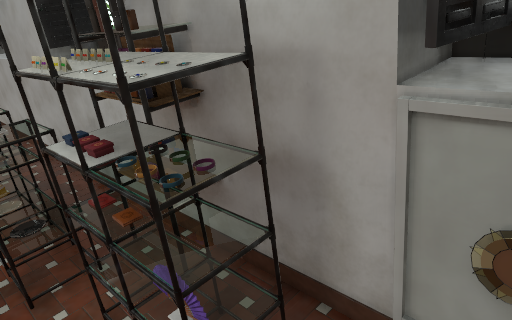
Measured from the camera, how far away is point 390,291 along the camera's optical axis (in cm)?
148.4

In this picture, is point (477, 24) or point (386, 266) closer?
point (477, 24)

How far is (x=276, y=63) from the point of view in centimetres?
147.0

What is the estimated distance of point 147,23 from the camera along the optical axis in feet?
6.546

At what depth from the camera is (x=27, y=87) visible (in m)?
4.036

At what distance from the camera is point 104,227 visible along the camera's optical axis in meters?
1.301

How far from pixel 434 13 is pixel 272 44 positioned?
603 mm

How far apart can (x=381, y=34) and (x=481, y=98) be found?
331mm

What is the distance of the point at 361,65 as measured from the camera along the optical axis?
1221 millimetres

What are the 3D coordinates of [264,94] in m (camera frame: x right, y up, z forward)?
(0.035, 0.269, 1.577)

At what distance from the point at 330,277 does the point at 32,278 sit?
5.695 feet

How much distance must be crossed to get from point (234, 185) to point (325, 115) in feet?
2.442

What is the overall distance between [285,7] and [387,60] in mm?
421

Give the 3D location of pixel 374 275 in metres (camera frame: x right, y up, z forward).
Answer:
(0.467, -0.455, 1.513)

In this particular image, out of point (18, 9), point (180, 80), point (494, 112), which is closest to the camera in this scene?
point (494, 112)

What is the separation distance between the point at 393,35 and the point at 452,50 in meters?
0.447

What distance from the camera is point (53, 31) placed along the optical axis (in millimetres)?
3099

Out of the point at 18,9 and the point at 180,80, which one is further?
the point at 18,9

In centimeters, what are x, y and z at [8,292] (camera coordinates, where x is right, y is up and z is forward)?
(-139.1, -74.4, 215.7)

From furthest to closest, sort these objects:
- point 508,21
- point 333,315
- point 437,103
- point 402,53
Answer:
point 333,315 → point 508,21 → point 402,53 → point 437,103

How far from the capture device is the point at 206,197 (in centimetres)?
222.4

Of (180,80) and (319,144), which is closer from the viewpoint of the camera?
(319,144)

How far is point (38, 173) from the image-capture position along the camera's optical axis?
382.5cm
